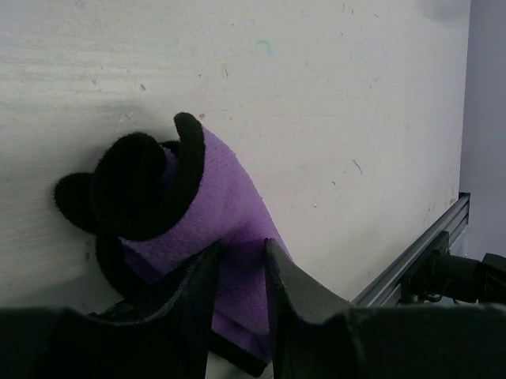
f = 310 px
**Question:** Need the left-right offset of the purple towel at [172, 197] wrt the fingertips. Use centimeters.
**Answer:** left: 2.1 centimeters

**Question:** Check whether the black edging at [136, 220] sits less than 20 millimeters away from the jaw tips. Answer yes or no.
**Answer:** no

